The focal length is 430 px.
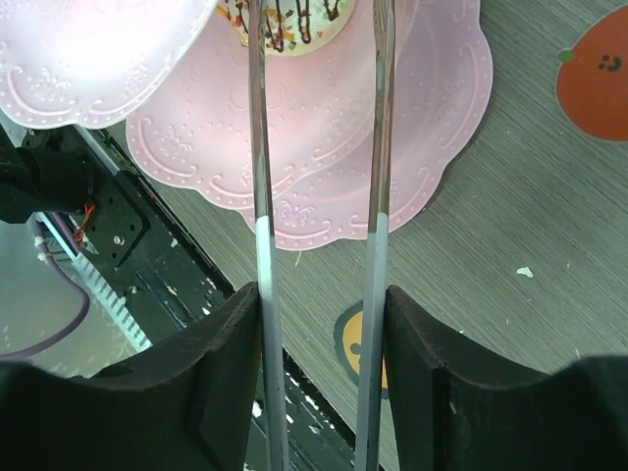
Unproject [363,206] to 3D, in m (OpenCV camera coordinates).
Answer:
(0.038, -0.022, 0.327)

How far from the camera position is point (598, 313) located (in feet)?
0.890

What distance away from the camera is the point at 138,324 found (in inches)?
17.52

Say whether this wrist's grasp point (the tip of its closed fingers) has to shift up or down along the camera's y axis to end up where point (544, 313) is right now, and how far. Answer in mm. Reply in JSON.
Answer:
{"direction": "down", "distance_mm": 34}

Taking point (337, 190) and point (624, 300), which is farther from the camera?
point (337, 190)

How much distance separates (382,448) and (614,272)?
21.8 cm

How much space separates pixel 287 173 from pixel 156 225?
24.5cm

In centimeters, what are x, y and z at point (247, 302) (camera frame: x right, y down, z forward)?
(-1.9, 1.9, 12.2)

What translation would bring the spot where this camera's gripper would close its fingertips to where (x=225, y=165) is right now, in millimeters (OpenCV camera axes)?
(-55, -61, 103)

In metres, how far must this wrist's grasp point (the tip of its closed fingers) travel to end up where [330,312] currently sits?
0.211

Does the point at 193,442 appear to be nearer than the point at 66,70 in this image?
Yes

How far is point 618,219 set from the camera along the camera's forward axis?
0.263 m

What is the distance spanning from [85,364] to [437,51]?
481 millimetres

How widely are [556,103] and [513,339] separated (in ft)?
0.537

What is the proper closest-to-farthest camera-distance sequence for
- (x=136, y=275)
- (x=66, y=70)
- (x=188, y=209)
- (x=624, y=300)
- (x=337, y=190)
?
(x=66, y=70), (x=624, y=300), (x=337, y=190), (x=188, y=209), (x=136, y=275)

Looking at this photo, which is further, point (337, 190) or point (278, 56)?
point (337, 190)

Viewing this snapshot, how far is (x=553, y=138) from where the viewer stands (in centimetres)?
27.7

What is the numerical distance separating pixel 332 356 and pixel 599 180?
0.237m

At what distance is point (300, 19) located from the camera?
211 mm

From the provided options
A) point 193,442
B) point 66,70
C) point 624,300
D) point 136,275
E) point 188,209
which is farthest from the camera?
point 136,275

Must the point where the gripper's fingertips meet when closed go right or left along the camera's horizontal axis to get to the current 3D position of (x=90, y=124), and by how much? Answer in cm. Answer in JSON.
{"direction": "left", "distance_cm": 8.1}

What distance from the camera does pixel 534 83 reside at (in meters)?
0.280

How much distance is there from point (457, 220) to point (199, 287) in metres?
0.247

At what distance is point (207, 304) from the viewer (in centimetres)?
40.9

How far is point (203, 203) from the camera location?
0.404 m

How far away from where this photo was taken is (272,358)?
13.1 centimetres

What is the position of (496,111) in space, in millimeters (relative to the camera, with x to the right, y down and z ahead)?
(127, -86, 291)
